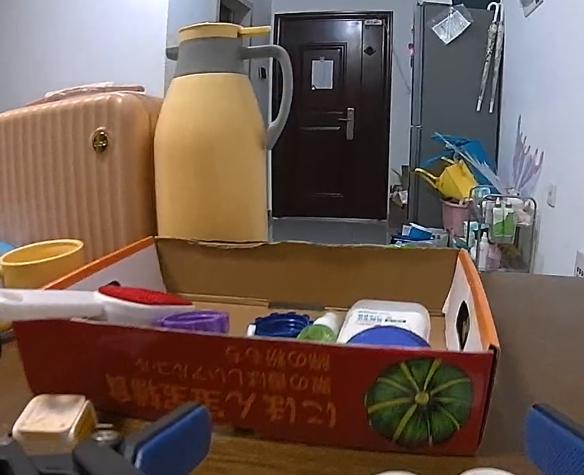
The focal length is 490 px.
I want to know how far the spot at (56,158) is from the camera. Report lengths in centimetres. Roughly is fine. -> Approximately 58 cm.
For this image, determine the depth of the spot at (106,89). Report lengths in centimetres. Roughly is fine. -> Approximately 64 cm.
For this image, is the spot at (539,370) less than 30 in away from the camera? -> Yes.
